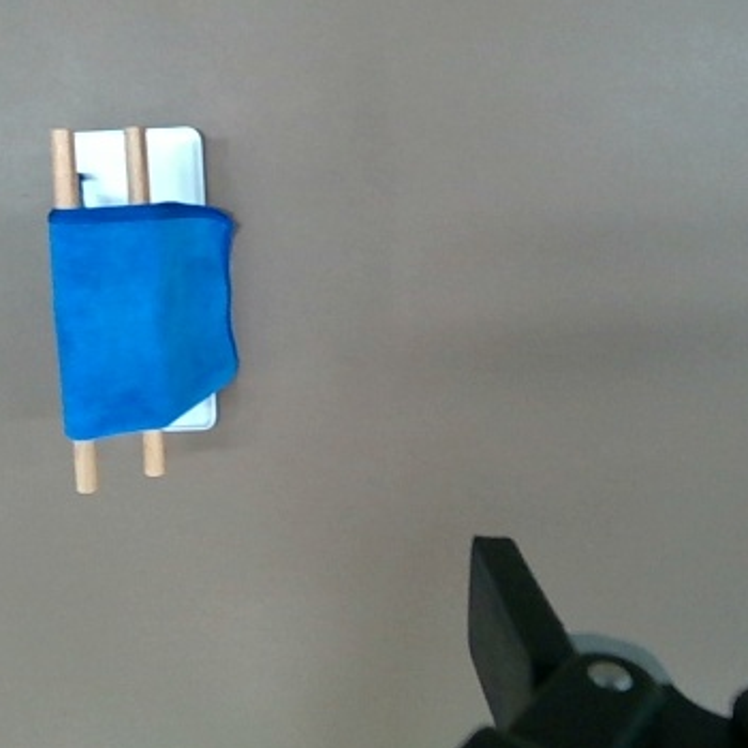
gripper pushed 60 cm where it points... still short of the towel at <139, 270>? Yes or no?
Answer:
no
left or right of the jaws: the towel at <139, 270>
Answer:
left
